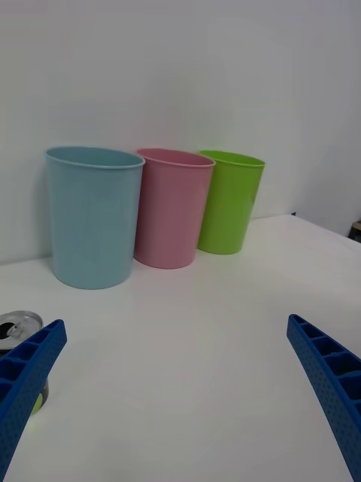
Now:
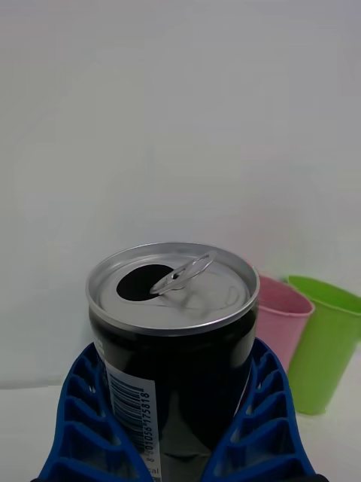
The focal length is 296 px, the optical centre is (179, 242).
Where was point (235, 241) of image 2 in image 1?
[147, 120]
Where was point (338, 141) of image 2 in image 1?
[225, 13]
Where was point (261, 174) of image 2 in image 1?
[158, 52]
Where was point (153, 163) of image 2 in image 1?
[53, 45]
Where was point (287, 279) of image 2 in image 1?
[199, 151]
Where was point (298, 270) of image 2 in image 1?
[208, 144]
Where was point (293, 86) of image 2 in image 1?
out of view
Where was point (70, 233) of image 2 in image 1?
out of view
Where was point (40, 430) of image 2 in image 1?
[14, 287]
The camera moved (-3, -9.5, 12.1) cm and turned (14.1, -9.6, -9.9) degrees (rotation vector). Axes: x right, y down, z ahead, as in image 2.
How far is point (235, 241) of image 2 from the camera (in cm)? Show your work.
In image 1: (147, 120)
Lens distortion: small
Without the rotation = (147, 120) rotated by (-14.1, 9.6, 9.9) degrees = (211, 199)
Shift in y = 199 - 241 = -42 px
Pixels from centre = 199 - 242 = -43 px
Depth = (focal length * move down - pixels from centre * move ahead) / shift = (296 * (-9.5) - (-43) * 12.1) / (-42) = (-2812 - (-520.3)) / (-42) = -2291.7 / (-42) = 54.6 cm
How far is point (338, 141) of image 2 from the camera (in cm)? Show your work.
In image 1: (225, 13)
Lens distortion: small
Without the rotation = (225, 13) rotated by (-14.1, 9.6, 9.9) degrees = (297, 118)
Shift in x = 297 - 338 = -41 px
Pixels from centre = 297 - 179 = 118 px
Depth = (focal length * move right - pixels from centre * move ahead) / shift = (296 * (-3) - 118 * 12.1) / (-41) = (-888 - 1427.8) / (-41) = -2315.8 / (-41) = 56.5 cm
